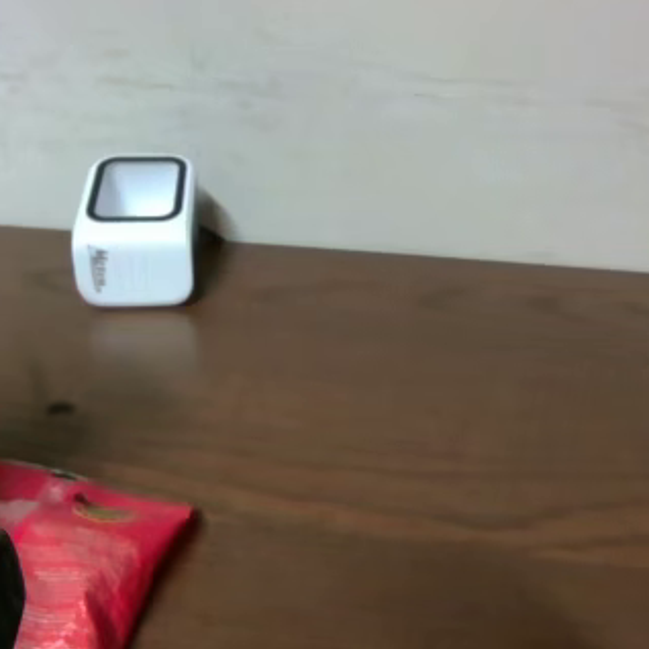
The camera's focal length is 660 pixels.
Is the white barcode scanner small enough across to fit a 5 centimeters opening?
nope
